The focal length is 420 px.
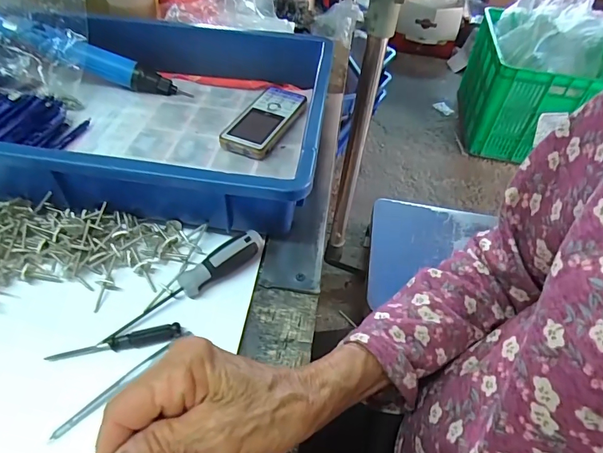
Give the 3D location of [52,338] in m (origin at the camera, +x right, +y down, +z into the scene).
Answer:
(-0.190, 0.085, 0.321)

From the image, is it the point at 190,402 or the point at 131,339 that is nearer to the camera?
the point at 190,402

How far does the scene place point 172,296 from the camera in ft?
1.111

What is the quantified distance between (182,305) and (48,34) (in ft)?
1.316

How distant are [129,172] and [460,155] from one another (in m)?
1.634

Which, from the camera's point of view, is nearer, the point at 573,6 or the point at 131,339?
the point at 131,339

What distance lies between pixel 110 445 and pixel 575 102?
1.745 m

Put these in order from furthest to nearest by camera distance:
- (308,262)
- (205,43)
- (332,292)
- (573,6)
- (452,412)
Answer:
1. (573,6)
2. (332,292)
3. (205,43)
4. (308,262)
5. (452,412)

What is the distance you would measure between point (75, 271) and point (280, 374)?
0.730 feet

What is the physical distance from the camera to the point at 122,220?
386 millimetres

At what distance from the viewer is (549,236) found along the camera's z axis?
0.247m

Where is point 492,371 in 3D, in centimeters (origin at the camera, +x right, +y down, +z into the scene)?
(10.9, 8.3, 24.0)

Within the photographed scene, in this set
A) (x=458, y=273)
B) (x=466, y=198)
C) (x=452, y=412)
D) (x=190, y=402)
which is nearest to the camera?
(x=190, y=402)

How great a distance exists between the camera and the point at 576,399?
16.9cm

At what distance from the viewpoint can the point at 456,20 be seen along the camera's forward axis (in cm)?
235.7

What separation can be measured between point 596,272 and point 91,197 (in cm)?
37.5

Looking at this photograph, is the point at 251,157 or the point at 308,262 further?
the point at 251,157

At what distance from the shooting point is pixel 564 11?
5.634 ft

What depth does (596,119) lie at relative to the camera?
0.227m

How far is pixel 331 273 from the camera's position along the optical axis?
124.1 centimetres

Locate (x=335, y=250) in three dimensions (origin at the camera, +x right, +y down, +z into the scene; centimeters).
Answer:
(9.6, 6.7, 116.2)

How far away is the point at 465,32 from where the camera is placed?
2.419 m

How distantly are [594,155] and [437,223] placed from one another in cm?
102.2
